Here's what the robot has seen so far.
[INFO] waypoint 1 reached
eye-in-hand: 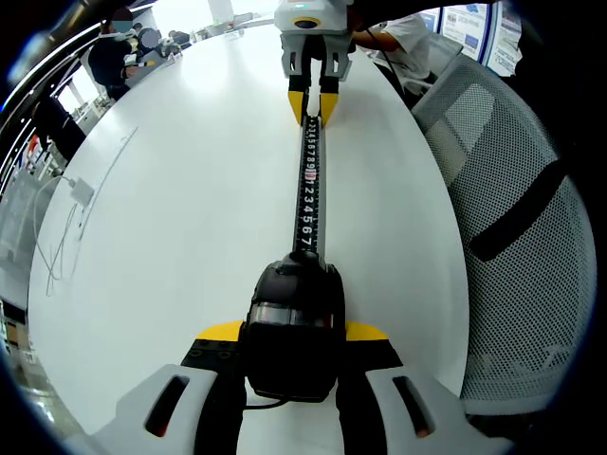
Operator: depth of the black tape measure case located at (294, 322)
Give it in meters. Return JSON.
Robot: {"answer_m": 0.07}
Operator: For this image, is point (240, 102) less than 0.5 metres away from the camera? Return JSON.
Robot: {"answer": true}
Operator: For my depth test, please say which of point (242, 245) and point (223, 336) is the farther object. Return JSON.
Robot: {"answer": "point (242, 245)"}
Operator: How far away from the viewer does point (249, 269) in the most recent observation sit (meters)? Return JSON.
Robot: {"answer_m": 0.18}
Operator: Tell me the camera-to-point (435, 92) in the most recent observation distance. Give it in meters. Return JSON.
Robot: {"answer_m": 0.20}
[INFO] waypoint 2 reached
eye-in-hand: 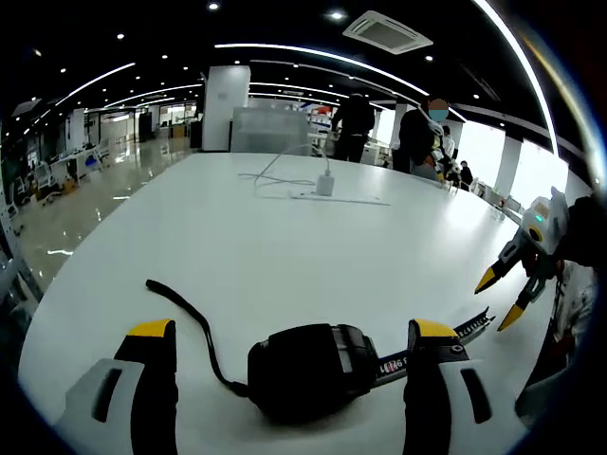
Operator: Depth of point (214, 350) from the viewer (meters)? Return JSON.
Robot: {"answer_m": 0.16}
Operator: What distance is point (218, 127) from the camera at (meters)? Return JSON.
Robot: {"answer_m": 4.11}
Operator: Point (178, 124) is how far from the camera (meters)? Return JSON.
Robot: {"answer_m": 4.29}
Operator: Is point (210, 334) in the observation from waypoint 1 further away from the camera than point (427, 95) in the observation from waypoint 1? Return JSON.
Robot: {"answer": false}
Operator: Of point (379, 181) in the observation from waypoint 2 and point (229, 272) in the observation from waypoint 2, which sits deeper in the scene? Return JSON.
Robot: {"answer": "point (379, 181) in the observation from waypoint 2"}
